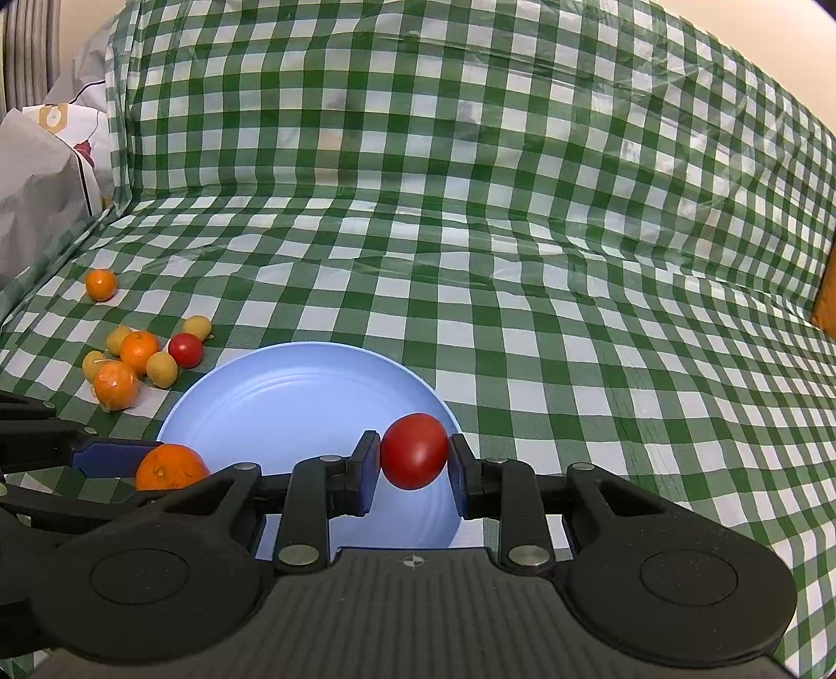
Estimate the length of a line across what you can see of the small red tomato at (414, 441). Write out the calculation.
Actual span ≈ 2.8 cm
Endpoints: (414, 413), (414, 490)
Span in pixels = 490 - 413 = 77 px
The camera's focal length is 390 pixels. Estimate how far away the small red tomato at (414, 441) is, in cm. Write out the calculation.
Depth = focal length · actual span / span in pixels = 390 · 2.8 / 77 = 14.2 cm
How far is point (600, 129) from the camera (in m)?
0.434
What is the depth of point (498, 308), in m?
0.374
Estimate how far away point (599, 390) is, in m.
0.317
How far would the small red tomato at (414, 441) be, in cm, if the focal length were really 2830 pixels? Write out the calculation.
Depth = focal length · actual span / span in pixels = 2830 · 2.8 / 77 = 102.9 cm
